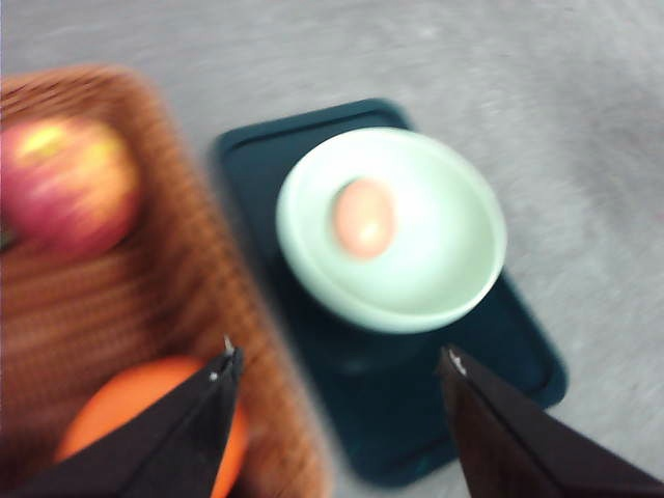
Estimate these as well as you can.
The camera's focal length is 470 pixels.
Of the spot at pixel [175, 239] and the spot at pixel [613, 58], the spot at pixel [175, 239] is higher.
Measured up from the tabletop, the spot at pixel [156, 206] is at 1.5 inches.
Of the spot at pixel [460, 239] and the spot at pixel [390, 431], the spot at pixel [390, 431] is lower.
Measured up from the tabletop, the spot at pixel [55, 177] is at 3.2 inches.
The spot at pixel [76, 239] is 2.1 inches above the tabletop.
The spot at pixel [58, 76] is 2.6 inches above the tabletop.
